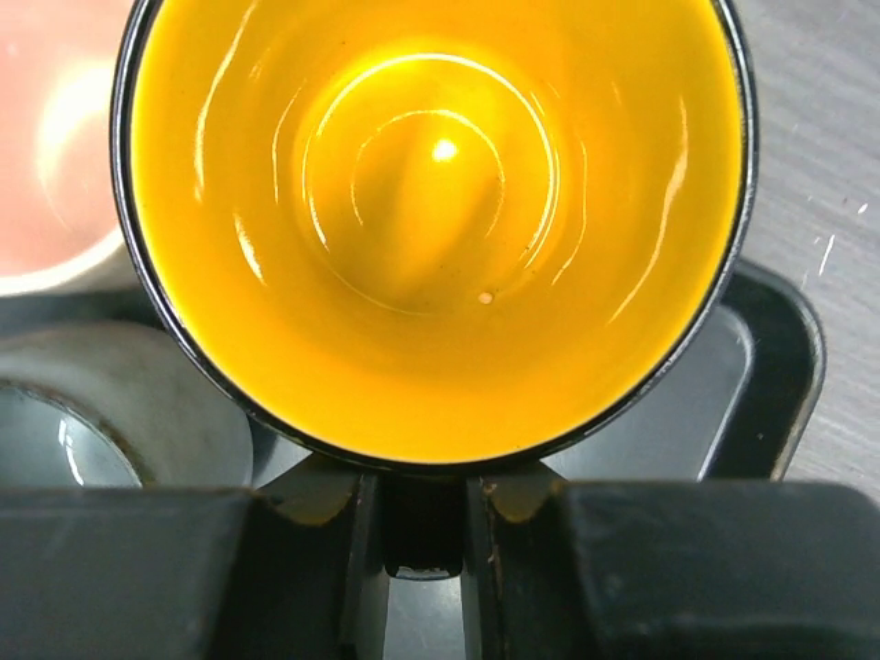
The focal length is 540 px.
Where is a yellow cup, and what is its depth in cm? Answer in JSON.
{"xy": [435, 230], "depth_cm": 13.7}
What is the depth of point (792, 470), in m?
0.240
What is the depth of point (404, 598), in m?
0.228
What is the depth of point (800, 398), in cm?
21.2
